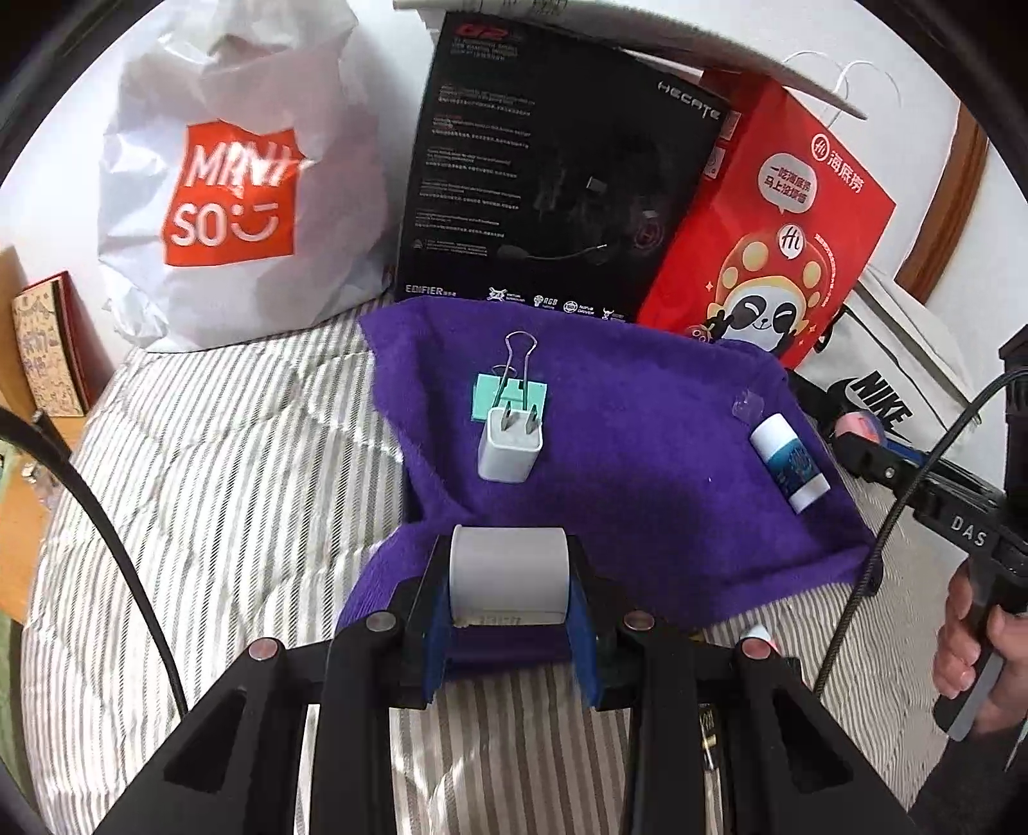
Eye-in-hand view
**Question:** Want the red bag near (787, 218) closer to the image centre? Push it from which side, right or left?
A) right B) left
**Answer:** A)

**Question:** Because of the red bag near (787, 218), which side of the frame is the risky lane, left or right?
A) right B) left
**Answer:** A)

